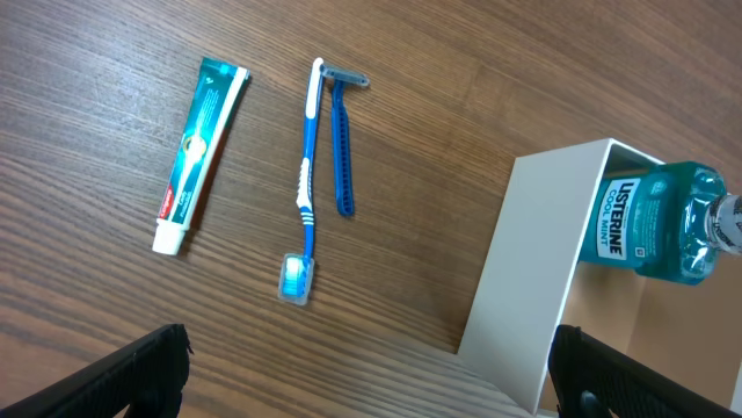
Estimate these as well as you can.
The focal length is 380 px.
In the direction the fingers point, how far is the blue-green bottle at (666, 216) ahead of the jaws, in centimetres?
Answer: 13.0 cm
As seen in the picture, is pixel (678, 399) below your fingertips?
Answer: yes
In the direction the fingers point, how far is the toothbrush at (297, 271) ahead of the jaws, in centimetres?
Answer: 16.2 cm
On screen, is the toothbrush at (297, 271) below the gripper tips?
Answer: no
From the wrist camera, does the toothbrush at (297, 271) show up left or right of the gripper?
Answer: left
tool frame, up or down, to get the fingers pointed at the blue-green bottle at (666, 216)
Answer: down
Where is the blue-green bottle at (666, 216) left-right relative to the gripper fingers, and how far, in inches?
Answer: right by 7.0 in
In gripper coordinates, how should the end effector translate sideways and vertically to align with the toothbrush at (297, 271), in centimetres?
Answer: left by 5.5 cm; down by 9.3 cm
